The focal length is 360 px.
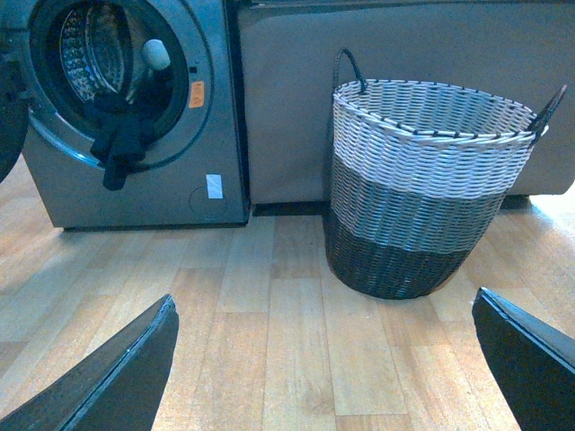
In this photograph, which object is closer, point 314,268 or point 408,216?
point 408,216

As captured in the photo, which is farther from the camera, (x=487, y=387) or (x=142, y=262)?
(x=142, y=262)

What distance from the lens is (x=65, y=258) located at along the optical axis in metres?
1.015

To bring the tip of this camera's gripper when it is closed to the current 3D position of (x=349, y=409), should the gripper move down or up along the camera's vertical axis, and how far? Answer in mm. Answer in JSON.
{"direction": "down", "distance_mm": 313}

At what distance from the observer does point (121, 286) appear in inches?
35.95

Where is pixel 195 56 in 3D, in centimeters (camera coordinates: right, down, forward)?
(-21.7, -38.6, 83.7)

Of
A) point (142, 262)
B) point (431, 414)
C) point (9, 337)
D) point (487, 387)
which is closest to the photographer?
point (487, 387)

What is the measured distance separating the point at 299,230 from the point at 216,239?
25.5 cm

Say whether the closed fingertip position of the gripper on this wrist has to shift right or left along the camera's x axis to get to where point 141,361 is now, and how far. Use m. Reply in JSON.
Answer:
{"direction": "left", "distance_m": 0.040}

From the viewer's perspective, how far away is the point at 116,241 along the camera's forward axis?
3.546 ft

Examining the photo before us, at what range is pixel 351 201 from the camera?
30.96 inches

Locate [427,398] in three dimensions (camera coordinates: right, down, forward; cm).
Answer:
(25.2, 32.4, 64.3)

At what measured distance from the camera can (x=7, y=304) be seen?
34.02 inches

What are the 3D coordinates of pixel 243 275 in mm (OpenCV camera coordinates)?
(-116, 147, 949)

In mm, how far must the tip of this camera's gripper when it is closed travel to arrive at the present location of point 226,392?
640

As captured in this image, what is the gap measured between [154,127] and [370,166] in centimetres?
57.2

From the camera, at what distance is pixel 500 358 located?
0.087 m

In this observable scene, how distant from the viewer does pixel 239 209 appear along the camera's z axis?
3.485 ft

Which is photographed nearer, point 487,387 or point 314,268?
point 487,387

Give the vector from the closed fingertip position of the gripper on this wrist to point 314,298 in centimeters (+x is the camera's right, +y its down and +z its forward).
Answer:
(5.8, 17.0, 77.6)

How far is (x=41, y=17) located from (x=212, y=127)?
437 mm

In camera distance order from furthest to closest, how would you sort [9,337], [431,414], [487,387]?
[9,337] → [431,414] → [487,387]

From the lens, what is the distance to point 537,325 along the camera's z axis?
85 mm

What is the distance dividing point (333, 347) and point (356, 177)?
0.359m

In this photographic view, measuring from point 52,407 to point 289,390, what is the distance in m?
0.663

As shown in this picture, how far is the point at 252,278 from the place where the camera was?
3.080 feet
